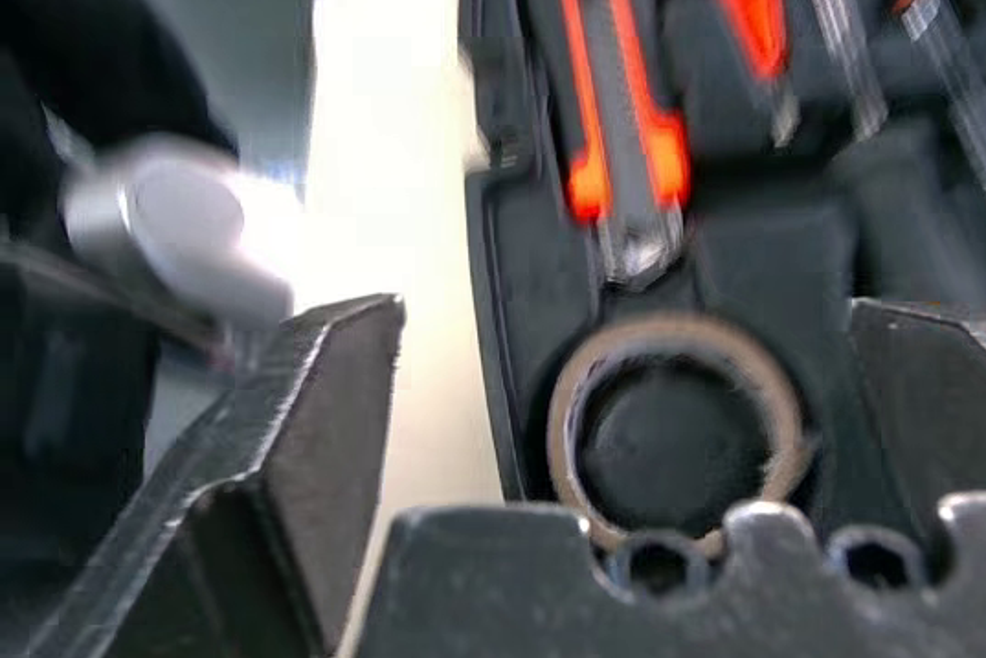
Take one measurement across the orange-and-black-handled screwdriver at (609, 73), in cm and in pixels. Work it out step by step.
Actual span ~ 2.7 cm
Edges: (552, 83), (658, 65)
Span in pixels = sqrt((658 - 552)**2 + (83 - 65)**2) = 108 px
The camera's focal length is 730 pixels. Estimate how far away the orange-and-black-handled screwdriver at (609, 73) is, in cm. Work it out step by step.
Distance = focal length * actual span / span in pixels = 730 * 2.7 / 108 = 18.3 cm
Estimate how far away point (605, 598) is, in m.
0.05
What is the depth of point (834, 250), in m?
0.15
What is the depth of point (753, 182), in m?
0.17
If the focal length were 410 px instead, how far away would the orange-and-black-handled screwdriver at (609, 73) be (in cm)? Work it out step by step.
Distance = focal length * actual span / span in pixels = 410 * 2.7 / 108 = 10.2 cm
